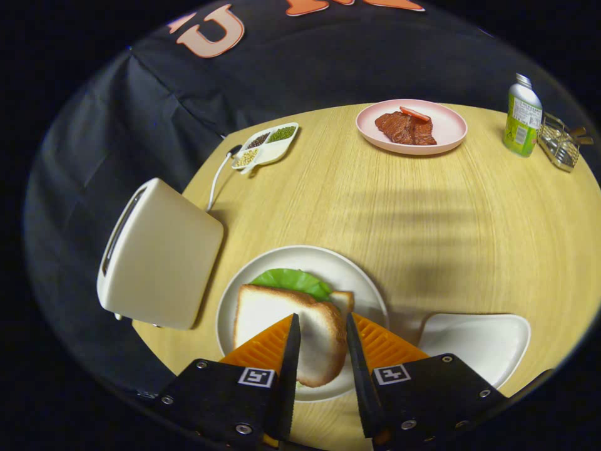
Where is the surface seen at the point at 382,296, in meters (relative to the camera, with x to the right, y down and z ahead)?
(0.084, 0.085, 0.189)

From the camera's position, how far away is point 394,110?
337 millimetres

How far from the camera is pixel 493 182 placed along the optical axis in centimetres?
18.0

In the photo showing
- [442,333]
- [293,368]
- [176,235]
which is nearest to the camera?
[293,368]

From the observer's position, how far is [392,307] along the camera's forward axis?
0.585ft

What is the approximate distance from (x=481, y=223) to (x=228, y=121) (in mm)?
1039

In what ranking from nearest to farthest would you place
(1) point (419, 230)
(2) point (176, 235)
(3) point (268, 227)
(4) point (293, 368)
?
(4) point (293, 368) → (1) point (419, 230) → (2) point (176, 235) → (3) point (268, 227)

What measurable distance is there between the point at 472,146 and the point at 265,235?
377mm

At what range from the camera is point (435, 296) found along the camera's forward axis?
16.2 centimetres

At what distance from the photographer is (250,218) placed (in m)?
0.341

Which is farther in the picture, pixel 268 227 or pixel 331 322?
pixel 268 227

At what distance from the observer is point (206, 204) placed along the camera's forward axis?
43.9cm

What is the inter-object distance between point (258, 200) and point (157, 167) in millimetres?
773

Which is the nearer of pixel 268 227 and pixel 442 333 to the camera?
pixel 442 333

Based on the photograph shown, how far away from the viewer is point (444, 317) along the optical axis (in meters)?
0.139

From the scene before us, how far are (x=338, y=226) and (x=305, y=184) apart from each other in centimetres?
11.4

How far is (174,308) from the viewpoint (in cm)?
23.3

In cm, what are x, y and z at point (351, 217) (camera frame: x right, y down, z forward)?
(6.6, -1.2, 25.9)

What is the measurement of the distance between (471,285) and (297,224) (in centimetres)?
23.9

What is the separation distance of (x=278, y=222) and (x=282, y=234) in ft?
0.093

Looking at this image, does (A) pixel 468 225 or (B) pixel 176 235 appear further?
(B) pixel 176 235

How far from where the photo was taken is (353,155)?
324mm

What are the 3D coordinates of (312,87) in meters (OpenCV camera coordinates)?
(0.023, -0.503, 0.510)
